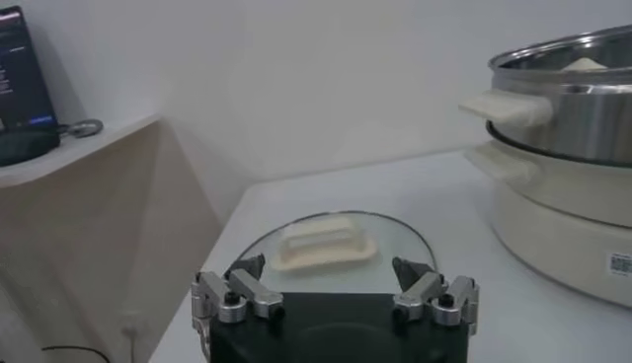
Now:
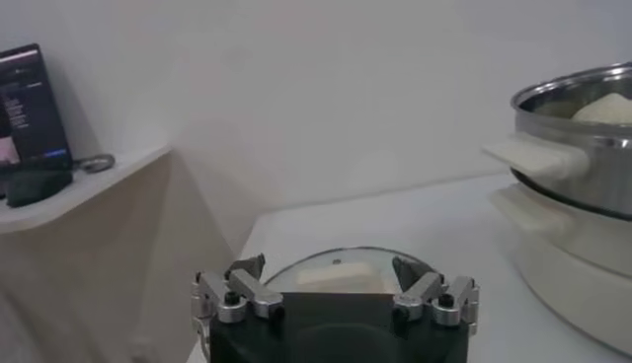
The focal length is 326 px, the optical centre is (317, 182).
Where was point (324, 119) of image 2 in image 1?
[312, 90]
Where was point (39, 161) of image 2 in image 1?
[25, 128]
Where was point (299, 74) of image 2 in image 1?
[288, 44]
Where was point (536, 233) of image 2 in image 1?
[505, 181]
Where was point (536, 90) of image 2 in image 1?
[513, 55]
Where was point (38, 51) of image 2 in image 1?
[20, 14]
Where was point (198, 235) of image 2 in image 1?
[187, 206]
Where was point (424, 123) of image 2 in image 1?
[409, 96]
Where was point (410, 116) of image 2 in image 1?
[396, 89]
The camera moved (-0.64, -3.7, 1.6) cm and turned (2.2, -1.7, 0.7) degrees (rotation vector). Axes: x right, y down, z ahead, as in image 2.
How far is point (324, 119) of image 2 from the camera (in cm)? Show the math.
Match in image 1: (312, 90)
Lens distortion: small
With the camera's turn undone = (312, 90) rotated by (-2.2, 1.7, -0.7) degrees = (321, 103)
Shift in y = 103 - 119 = -16 px
Pixels from centre = 103 - 182 = -79 px
Depth = (focal length * move down - pixels from centre * move ahead) / shift = (326 * (-3.7) - (-79) * 1.6) / (-16) = (-1206.2 - (-126.4)) / (-16) = -1079.8 / (-16) = 67.5 cm
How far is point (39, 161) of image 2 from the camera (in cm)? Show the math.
Match in image 1: (25, 128)
Lens distortion: small
With the camera's turn undone = (25, 128) rotated by (-2.2, 1.7, -0.7) degrees = (43, 145)
Shift in y = 145 - 161 = -16 px
Pixels from centre = 145 - 182 = -37 px
Depth = (focal length * move down - pixels from centre * move ahead) / shift = (326 * (-3.7) - (-37) * 1.6) / (-16) = (-1206.2 - (-59.2)) / (-16) = -1147 / (-16) = 71.7 cm
